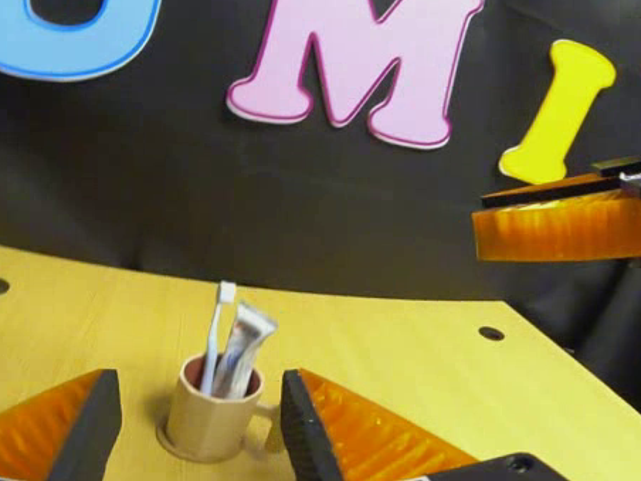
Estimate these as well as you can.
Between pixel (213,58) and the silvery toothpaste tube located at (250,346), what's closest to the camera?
The silvery toothpaste tube located at (250,346) is in front.
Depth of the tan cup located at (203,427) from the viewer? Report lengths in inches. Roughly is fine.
Looks like 15 inches.
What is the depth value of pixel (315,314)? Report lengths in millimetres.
It's roughly 756 millimetres from the lens.
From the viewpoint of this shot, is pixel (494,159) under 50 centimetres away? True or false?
False
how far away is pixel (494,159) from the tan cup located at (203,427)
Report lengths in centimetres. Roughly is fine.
Looks like 63 centimetres.
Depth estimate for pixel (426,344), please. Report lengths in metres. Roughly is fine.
The camera is 0.75 metres from pixel (426,344).
